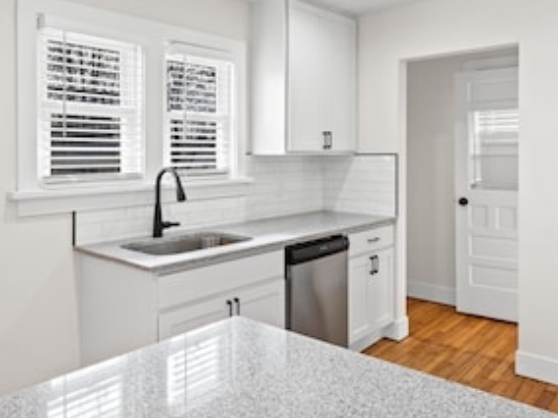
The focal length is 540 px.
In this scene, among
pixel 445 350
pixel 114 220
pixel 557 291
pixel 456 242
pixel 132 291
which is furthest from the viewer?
pixel 456 242

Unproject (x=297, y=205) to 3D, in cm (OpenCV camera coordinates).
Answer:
(12, -5, 410)

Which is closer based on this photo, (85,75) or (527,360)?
(85,75)

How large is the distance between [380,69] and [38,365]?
2950 millimetres

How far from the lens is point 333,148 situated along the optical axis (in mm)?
3856

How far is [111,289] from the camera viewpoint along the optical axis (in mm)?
2485

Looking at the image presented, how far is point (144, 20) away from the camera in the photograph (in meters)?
2.83

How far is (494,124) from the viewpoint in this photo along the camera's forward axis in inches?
179

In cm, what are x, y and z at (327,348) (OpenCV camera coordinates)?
(10, 32, 131)

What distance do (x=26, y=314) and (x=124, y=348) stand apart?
19.4 inches

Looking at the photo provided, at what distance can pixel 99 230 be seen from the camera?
8.88ft

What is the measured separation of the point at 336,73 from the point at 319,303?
1.65 m

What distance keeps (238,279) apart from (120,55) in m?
1.34

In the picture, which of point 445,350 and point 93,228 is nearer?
point 93,228

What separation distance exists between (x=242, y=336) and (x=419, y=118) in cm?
401

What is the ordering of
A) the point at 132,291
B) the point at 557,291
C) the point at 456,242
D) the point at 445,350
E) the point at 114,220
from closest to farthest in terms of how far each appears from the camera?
the point at 132,291 → the point at 114,220 → the point at 557,291 → the point at 445,350 → the point at 456,242

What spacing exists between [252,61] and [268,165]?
2.42 feet

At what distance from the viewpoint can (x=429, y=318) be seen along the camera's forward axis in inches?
183

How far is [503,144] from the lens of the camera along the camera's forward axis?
451 cm

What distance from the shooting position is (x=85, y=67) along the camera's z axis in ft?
8.51

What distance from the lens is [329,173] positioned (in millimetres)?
4351

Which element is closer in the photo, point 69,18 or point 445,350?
point 69,18

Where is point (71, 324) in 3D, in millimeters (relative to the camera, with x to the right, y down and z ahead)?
(-1034, 564, 2623)
